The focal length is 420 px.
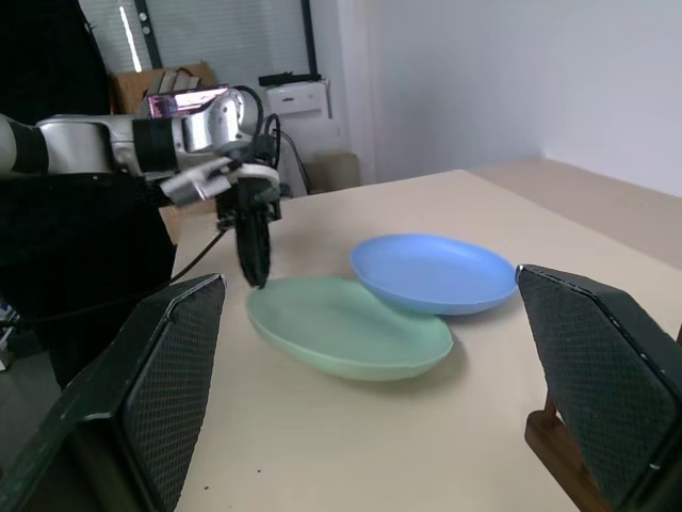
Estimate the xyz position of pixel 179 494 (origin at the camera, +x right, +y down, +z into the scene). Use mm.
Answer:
(-27, 41, 71)

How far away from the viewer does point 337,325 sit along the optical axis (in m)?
0.413

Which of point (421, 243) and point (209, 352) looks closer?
point (209, 352)

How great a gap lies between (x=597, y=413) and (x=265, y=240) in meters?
0.384

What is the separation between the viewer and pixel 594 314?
7.2 centimetres

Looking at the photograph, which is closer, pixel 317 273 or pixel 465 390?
pixel 465 390

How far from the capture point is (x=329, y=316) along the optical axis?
43.0 centimetres

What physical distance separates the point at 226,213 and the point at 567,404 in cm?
39.2

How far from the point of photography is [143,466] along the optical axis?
0.060 metres

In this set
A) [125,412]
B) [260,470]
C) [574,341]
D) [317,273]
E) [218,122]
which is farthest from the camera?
[317,273]

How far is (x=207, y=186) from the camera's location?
37.9 centimetres

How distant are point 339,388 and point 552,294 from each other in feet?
0.944

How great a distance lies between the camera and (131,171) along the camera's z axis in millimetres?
439

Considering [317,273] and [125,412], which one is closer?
[125,412]

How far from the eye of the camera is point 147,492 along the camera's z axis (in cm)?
6.2

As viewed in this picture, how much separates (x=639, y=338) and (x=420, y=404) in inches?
11.21

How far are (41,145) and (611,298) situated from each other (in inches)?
18.14

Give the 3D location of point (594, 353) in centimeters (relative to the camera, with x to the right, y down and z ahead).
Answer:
(4.5, 1.7, 7.2)

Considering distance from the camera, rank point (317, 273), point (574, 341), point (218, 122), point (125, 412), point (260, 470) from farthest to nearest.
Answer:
point (317, 273), point (218, 122), point (260, 470), point (574, 341), point (125, 412)

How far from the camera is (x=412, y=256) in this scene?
0.535 metres

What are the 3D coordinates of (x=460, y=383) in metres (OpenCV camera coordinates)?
(0.103, 0.106, 0.345)

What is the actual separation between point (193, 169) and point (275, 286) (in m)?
0.150

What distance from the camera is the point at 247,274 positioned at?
0.426 metres
